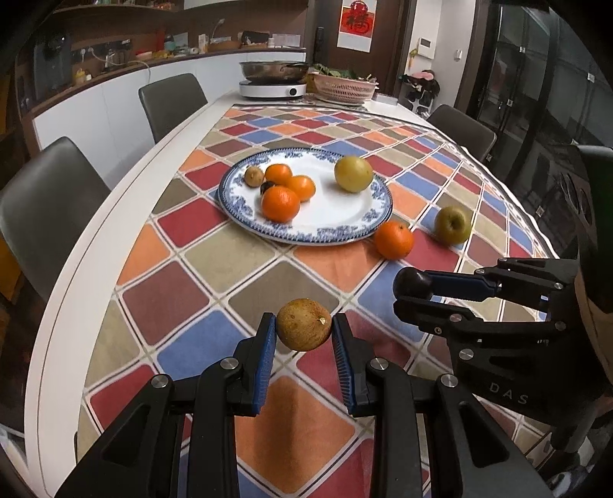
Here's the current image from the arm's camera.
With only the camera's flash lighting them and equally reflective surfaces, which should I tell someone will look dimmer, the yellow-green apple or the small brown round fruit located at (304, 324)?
the yellow-green apple
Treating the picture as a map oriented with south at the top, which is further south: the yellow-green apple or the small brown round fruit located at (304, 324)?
the yellow-green apple
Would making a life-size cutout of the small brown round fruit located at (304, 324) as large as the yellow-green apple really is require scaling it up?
yes
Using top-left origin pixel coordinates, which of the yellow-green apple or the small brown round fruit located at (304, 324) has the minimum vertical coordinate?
the yellow-green apple
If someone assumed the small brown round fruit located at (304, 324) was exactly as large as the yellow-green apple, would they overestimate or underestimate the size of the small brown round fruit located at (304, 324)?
overestimate
